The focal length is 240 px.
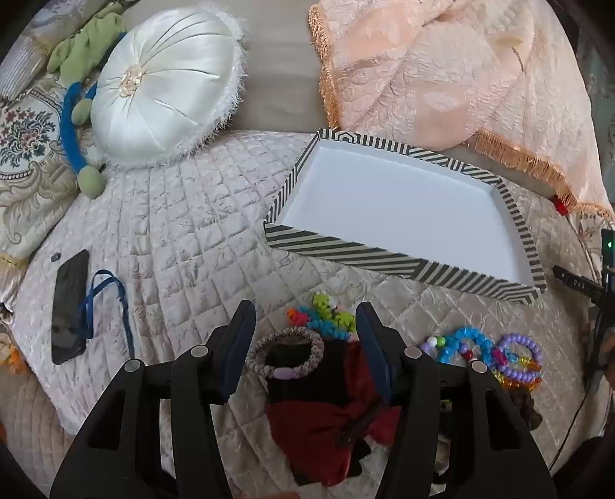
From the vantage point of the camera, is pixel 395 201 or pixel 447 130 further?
pixel 447 130

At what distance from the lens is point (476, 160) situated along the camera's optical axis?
0.367 meters

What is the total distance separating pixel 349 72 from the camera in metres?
0.315

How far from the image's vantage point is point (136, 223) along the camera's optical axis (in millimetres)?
267

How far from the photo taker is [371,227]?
0.835 feet

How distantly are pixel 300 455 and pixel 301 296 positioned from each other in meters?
0.137

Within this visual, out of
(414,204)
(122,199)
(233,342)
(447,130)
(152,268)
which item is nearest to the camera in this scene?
(233,342)

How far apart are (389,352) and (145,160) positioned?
0.468 meters

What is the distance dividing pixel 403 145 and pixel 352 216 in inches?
6.31

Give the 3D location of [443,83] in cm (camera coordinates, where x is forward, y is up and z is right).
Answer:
(28.6, 29.7, 24.6)

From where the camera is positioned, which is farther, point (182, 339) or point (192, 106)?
point (192, 106)

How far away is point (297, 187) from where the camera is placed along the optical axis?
0.289m

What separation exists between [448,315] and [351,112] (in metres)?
0.361

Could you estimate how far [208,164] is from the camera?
35.3 centimetres

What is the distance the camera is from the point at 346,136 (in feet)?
1.082

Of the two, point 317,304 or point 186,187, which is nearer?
point 317,304

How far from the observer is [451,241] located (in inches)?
9.61

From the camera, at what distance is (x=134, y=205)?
0.293 m

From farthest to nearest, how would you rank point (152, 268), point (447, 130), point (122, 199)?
point (447, 130) → point (122, 199) → point (152, 268)

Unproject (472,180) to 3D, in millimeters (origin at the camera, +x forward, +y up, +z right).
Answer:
(312, 119, 283)

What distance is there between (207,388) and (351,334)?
12.8 centimetres

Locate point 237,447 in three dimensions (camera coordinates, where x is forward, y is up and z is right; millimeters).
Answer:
(125, -144, -49)

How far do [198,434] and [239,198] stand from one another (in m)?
0.287
